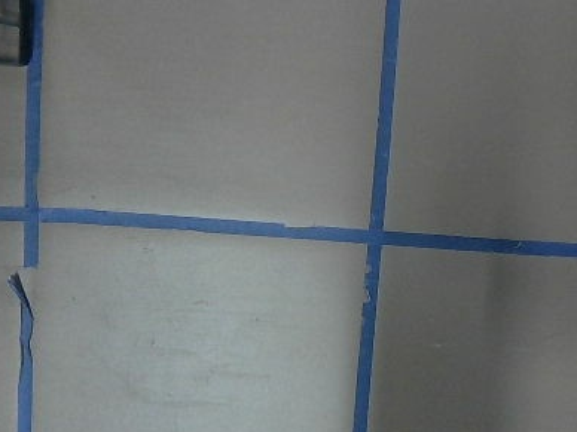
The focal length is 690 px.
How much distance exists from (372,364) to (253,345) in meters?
0.086

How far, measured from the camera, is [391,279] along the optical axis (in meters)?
0.480

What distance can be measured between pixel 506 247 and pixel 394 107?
12.5 cm

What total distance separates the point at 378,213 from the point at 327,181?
41mm

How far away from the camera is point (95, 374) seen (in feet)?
1.639

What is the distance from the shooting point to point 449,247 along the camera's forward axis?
0.476 m

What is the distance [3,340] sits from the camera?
503mm

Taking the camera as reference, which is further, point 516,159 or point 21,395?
point 21,395

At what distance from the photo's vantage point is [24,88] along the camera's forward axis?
49.4cm

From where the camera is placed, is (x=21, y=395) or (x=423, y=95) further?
(x=21, y=395)

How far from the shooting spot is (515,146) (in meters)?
0.470

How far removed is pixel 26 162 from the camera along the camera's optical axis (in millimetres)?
496

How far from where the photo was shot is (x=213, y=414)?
1.622 feet

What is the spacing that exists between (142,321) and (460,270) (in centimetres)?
22.8

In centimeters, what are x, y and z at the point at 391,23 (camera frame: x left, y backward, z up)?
(-7.1, -47.3, 13.2)

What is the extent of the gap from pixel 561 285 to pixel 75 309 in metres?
0.344

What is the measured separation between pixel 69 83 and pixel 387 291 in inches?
10.33

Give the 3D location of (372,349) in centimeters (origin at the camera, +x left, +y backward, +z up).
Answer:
(-6.0, -48.3, -9.5)

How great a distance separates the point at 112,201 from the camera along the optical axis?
1.618 ft

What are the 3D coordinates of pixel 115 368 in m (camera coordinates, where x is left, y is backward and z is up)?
(0.123, -0.498, -0.110)
